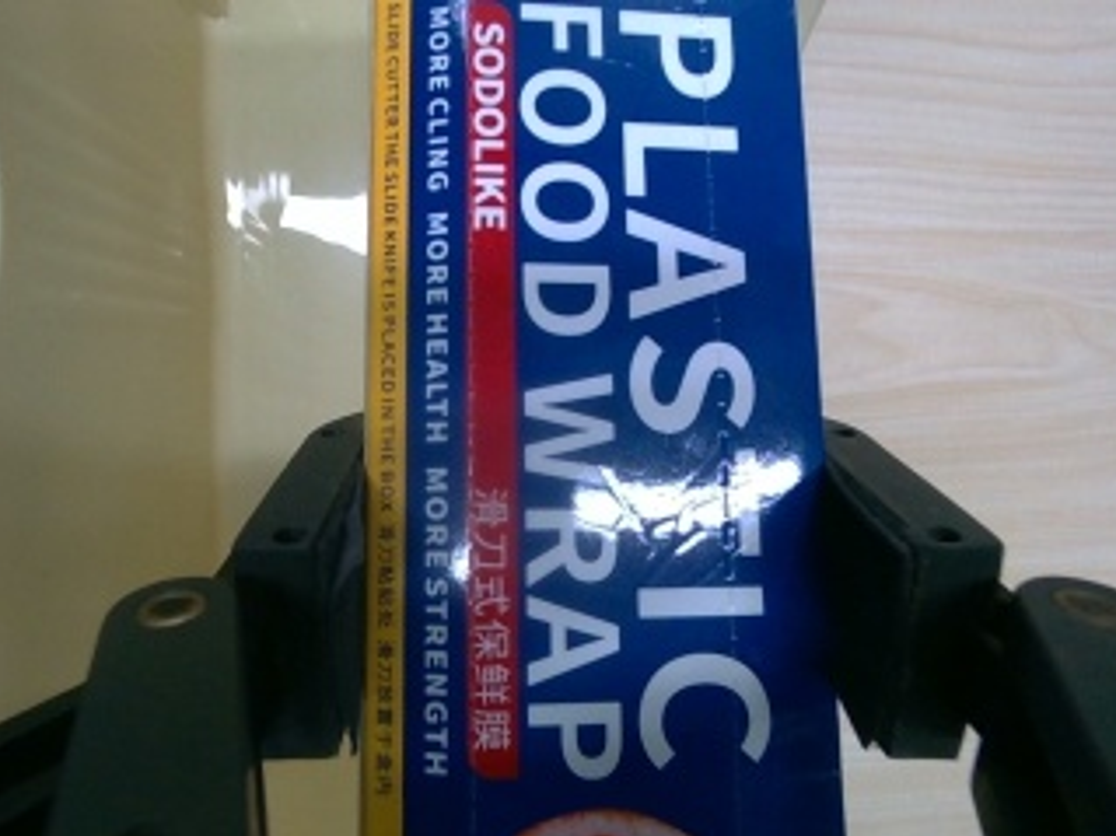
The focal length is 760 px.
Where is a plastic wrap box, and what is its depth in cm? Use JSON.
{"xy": [603, 351], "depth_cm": 8.8}
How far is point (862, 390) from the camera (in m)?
0.327
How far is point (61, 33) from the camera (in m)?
0.176
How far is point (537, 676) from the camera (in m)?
0.082
